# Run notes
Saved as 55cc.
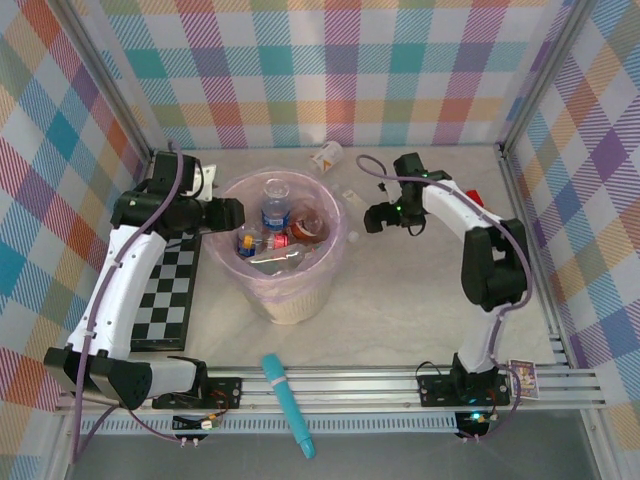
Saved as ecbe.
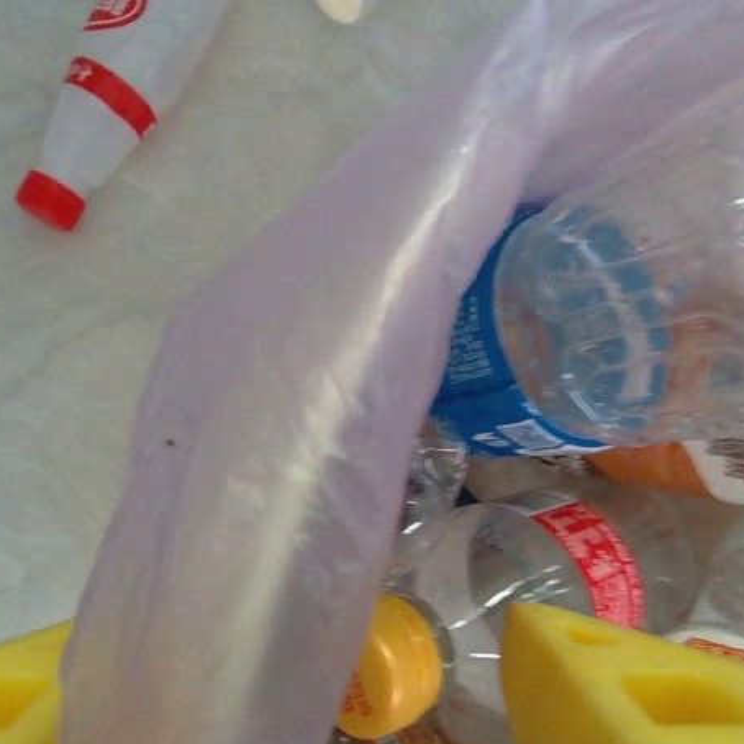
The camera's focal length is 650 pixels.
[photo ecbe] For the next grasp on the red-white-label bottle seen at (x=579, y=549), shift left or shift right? right
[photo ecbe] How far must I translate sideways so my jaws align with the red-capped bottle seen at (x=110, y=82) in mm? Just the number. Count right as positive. -101
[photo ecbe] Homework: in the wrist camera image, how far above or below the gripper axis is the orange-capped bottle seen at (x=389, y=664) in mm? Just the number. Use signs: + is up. -44
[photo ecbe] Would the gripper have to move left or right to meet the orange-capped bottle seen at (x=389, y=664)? right
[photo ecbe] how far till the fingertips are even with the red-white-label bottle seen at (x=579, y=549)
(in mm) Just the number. 75
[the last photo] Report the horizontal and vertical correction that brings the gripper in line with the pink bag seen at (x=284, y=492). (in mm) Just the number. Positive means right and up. [-5, 36]
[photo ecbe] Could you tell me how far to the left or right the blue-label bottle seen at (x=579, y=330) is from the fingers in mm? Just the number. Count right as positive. 55
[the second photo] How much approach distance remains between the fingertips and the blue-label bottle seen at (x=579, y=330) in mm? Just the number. 64
